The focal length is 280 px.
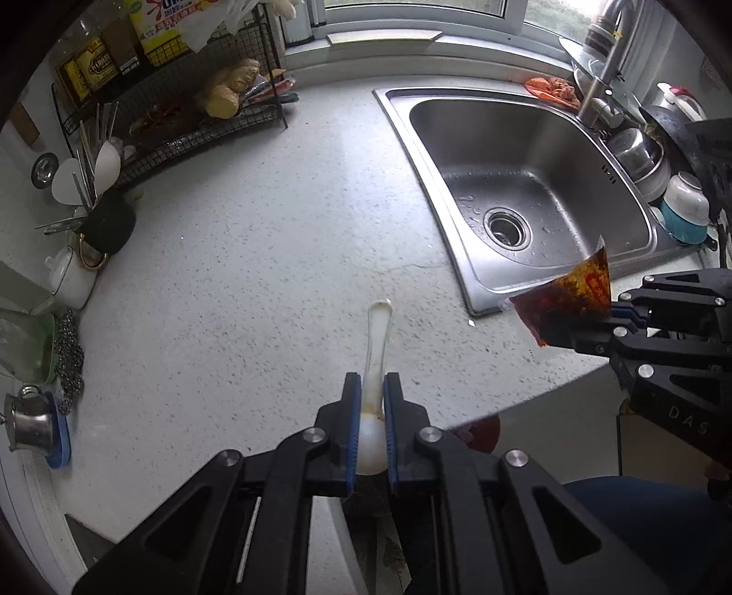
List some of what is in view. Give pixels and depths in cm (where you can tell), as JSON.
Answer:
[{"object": "greasy plastic spoon", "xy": [378, 347]}, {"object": "counter", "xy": [256, 256], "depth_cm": 24.6}]

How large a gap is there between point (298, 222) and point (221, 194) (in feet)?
0.40

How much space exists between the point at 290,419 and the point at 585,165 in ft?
2.07

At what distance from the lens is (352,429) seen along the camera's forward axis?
0.09m

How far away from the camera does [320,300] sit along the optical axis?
229mm

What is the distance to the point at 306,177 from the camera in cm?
27.9

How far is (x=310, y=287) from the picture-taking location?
23.3cm

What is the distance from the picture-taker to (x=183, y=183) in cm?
29.4

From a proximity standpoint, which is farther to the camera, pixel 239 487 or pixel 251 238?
pixel 251 238

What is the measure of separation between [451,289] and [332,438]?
179mm

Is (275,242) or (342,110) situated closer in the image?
(275,242)

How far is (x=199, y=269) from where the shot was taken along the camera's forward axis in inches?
9.60

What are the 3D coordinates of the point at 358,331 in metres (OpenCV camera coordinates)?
(-0.008, 0.019, 0.219)

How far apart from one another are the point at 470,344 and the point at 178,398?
0.859 ft

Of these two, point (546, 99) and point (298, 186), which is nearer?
point (298, 186)

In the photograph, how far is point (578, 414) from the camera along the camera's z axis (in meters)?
0.84

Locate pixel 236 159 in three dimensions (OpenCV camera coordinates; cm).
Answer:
(-17.6, -19.6, 30.0)

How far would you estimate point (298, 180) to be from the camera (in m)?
0.28
